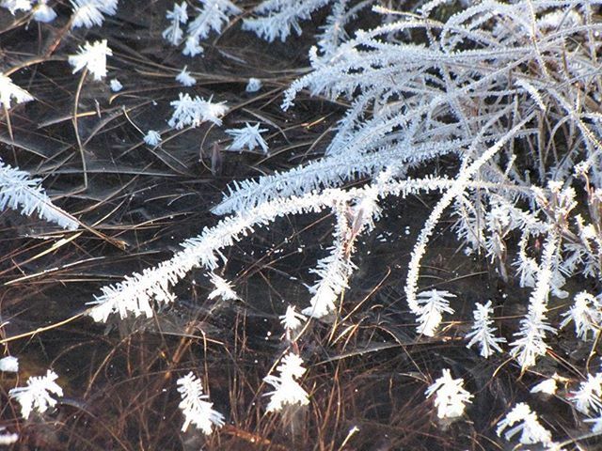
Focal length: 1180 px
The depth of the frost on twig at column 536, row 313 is 82.7 cm.
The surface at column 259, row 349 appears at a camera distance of 84.6 cm.
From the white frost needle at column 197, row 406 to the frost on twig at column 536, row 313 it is 24.5 cm.
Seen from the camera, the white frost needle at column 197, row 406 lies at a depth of 79.2 cm.
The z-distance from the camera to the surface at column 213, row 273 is 89.0 cm.
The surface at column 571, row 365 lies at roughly 83.5 cm from the camera.
